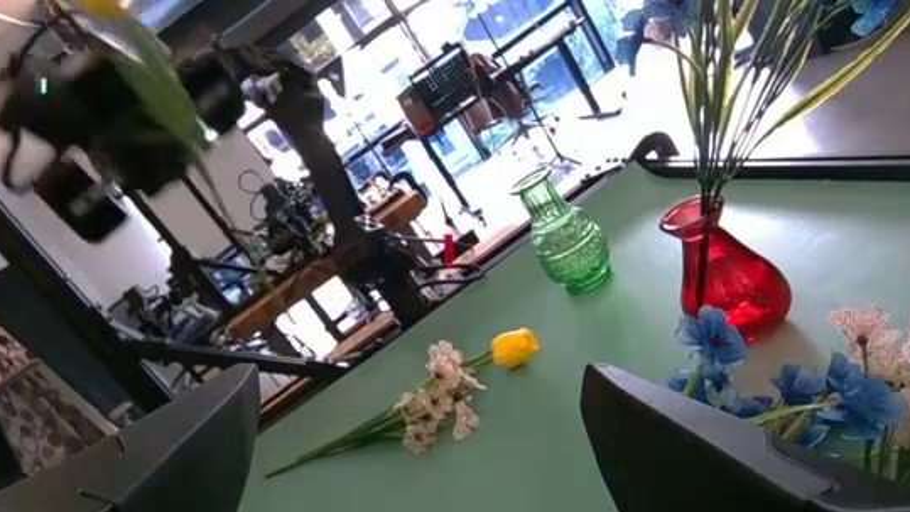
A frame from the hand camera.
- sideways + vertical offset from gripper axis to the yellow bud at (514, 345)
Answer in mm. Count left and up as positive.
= (-117, -174)
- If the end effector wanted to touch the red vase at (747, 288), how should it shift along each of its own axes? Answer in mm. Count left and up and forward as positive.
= (-242, -70, 262)
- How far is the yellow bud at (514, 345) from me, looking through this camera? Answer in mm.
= 536
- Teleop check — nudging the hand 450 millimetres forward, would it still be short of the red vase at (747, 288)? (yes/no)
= no
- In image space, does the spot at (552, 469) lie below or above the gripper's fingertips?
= below
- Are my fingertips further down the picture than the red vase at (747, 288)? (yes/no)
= yes
